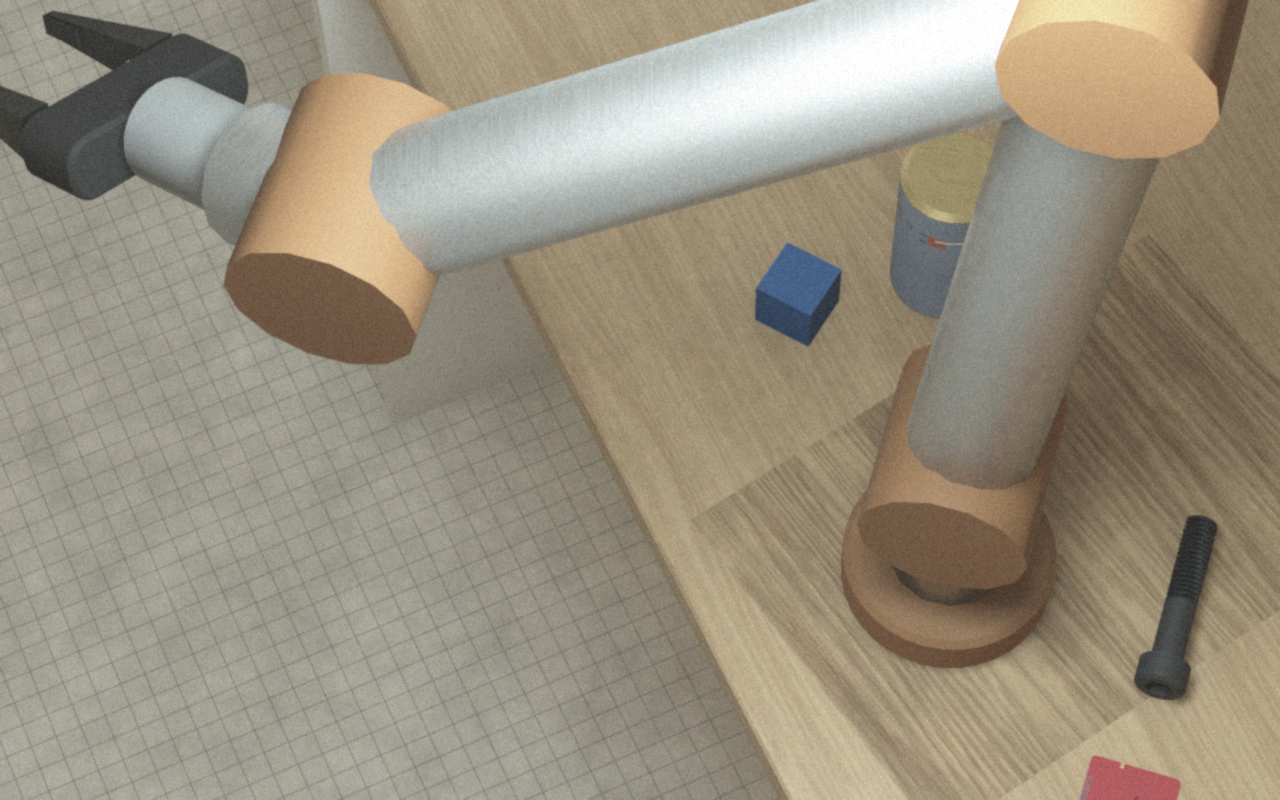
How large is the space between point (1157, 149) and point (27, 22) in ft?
6.360

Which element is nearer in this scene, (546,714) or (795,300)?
(795,300)

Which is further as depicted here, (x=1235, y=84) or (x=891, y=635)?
(x=1235, y=84)

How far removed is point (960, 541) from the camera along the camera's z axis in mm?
1715

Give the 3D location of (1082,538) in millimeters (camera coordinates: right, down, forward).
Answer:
(269, 84, 1886)

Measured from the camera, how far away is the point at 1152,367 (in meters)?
1.942

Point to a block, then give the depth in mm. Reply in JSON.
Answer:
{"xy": [797, 294], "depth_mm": 1926}

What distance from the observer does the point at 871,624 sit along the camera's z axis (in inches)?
72.36

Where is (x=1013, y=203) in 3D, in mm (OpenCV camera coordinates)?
(175, -92, 1450)

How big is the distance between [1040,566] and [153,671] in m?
1.125

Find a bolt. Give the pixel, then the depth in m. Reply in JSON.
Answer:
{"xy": [1178, 614], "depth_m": 1.833}

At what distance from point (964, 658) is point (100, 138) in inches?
23.96

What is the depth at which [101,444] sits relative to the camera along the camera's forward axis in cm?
284.3

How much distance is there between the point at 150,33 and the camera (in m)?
1.636

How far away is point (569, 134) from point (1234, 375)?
67.2 centimetres

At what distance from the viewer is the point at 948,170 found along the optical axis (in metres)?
1.870

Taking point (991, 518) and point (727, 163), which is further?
point (991, 518)

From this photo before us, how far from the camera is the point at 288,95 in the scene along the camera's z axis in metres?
3.025

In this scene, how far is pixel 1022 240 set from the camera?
4.814ft
